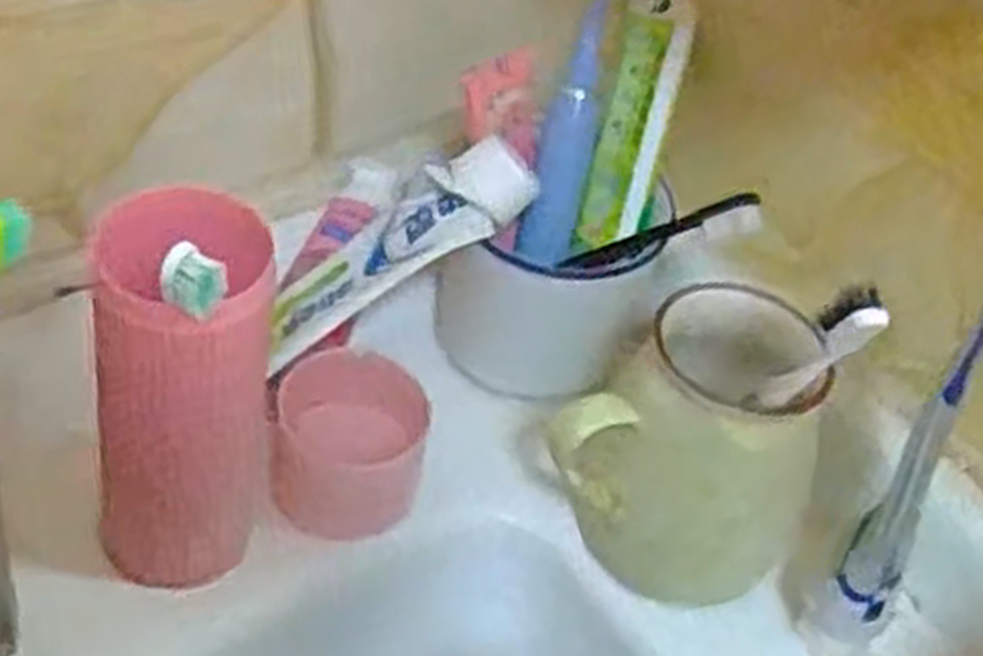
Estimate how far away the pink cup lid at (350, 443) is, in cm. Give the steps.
Opposite edges: (347, 345), (347, 542)
True span ~ 8.2 cm
Apparent span = 542 - 345 = 197 px
Focal length ~ 1350 px
Distance from the camera = focal length * true span / apparent span = 1350 * 8.2 / 197 = 56.2 cm
